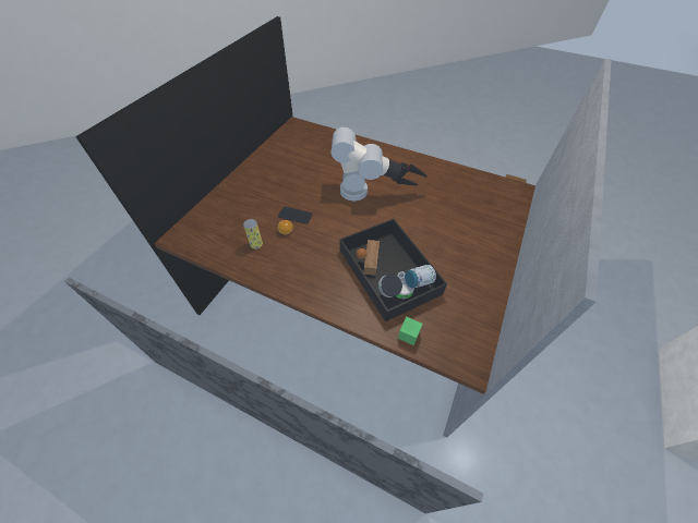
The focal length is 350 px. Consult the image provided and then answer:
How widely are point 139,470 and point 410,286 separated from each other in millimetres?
1427

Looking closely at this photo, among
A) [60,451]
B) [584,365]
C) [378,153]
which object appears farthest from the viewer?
[584,365]

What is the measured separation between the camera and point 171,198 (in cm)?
151.2

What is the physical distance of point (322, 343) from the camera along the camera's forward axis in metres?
1.899

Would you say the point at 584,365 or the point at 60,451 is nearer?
the point at 60,451

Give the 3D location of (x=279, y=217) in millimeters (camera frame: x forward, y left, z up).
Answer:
(1608, 317, 202)

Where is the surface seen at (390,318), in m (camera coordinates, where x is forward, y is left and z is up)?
(1.295, -0.155, -0.211)

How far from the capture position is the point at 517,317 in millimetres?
1107

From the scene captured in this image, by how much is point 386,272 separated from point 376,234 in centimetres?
19.6

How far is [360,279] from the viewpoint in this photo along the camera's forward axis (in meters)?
1.380

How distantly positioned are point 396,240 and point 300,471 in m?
1.094

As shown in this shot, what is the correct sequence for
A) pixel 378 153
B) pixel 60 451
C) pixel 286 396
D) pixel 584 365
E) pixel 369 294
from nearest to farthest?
pixel 286 396
pixel 369 294
pixel 378 153
pixel 60 451
pixel 584 365

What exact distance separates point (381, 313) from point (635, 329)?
1.638m

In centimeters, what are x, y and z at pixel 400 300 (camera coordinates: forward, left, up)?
(134.6, -19.9, -14.8)

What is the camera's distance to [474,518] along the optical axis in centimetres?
144.0

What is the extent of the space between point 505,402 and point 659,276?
4.587 feet

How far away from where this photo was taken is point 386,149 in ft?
6.352

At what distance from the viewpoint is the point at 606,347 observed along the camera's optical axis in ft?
6.239

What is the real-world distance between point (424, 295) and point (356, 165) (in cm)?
66.9

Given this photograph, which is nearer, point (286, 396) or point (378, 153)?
point (286, 396)

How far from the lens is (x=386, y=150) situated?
193.0cm

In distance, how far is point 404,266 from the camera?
1445 millimetres
